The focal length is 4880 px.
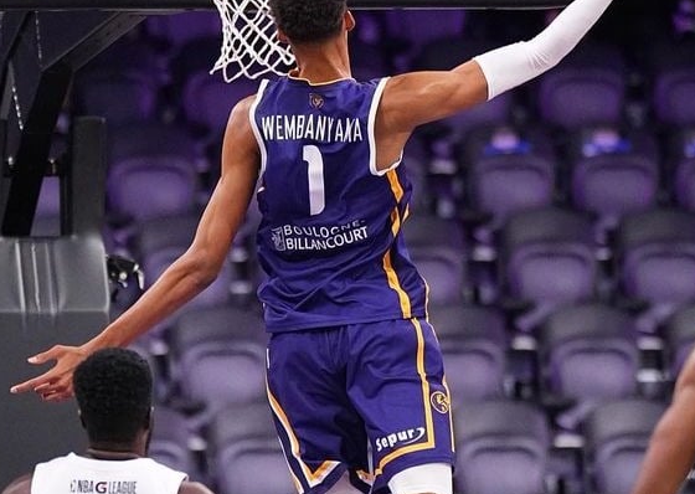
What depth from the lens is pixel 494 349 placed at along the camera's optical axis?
2238 centimetres

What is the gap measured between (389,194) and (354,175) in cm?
13

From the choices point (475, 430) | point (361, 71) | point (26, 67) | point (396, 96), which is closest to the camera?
point (396, 96)

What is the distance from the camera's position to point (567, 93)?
25.8 meters

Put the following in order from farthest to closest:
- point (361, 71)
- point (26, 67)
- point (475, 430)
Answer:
1. point (361, 71)
2. point (475, 430)
3. point (26, 67)

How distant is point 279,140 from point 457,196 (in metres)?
13.0

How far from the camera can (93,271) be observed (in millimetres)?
14943

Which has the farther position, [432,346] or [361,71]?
[361,71]

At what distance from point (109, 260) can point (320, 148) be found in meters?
3.32

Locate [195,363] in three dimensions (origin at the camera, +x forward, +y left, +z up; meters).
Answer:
(21.95, 0.68, -0.52)

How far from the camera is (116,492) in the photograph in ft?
36.8

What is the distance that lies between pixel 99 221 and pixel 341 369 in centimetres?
315

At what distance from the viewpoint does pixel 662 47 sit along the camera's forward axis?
26.4 metres

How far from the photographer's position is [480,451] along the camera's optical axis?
21282 mm

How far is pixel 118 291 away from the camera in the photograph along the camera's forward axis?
15.3m

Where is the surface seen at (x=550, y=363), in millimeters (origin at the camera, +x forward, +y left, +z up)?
(22557, -937, -536)

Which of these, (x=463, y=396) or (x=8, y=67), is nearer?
(x=8, y=67)

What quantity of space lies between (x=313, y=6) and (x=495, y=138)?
1313 cm

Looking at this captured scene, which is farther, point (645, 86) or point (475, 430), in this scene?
point (645, 86)

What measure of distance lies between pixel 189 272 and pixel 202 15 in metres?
14.6

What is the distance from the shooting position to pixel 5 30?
15.1 m

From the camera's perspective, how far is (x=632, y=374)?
883 inches

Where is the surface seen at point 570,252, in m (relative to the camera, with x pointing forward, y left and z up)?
(23.59, -1.08, -0.03)
